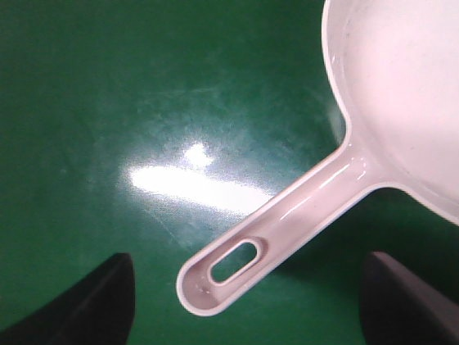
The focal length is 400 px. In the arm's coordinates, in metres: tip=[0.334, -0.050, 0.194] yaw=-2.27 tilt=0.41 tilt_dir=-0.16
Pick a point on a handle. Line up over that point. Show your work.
Handle: at (282, 225)
Spot straight below the gripper: (285, 232)
Error right in the image ≈ -0.002 m
Error up in the image ≈ 0.002 m
Image right, in the arm's axes = (cos(yaw), sin(yaw)) = (cos(-2.27), sin(-2.27)) = (-0.644, -0.765)
Image up, in the arm's axes = (-sin(yaw), cos(yaw)) = (0.765, -0.644)
Move = error right × image right + error up × image up = -0.002 × (-0.644, -0.765) + 0.002 × (0.765, -0.644) = (0.003, 0.000) m
Target = tip + move = (0.334, -0.050) + (0.003, 0.000) = (0.337, -0.050) m
Distance to move = √(0.003² + 0.000²) = 0.003 m
Lined up before the move (within 0.02 m)? 0.003 < 0.02, so yes
